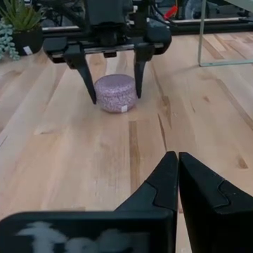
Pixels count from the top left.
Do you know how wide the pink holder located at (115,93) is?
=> About 5.8 centimetres
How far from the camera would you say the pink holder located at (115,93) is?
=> About 32.5 centimetres
